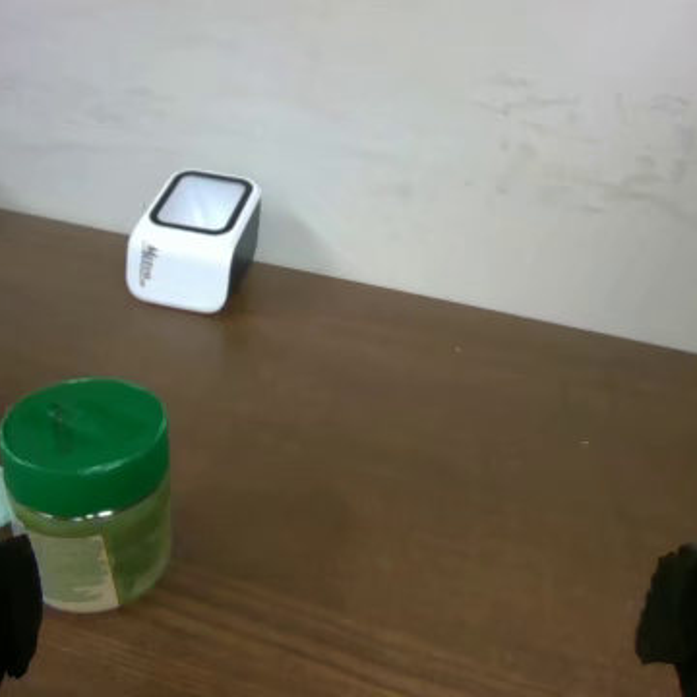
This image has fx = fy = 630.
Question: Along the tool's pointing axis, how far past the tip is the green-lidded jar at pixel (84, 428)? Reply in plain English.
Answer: About 15 centimeters, forward only.

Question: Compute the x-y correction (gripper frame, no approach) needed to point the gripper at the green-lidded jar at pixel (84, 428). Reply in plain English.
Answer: It's 10 centimeters left and 7 centimeters down in the gripper's frame.

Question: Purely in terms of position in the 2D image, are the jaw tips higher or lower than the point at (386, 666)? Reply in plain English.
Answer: The jaw tips are higher in the 2D image.

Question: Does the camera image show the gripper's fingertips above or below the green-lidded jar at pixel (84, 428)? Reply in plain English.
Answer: In the camera image, the gripper's fingertips are below the green-lidded jar at pixel (84, 428).

